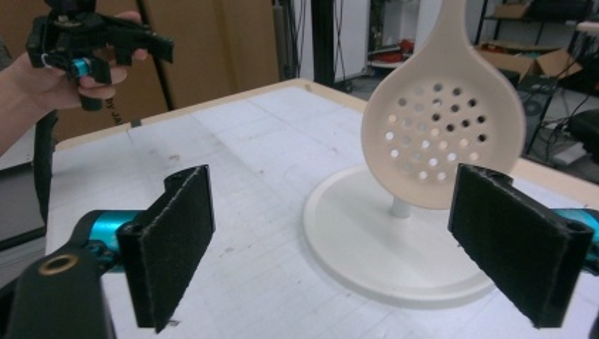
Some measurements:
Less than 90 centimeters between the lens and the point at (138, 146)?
Yes.
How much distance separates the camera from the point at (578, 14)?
216 centimeters.
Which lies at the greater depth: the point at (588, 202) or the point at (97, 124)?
The point at (97, 124).
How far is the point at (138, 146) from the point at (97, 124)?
152 centimeters.
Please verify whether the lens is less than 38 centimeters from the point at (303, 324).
Yes.
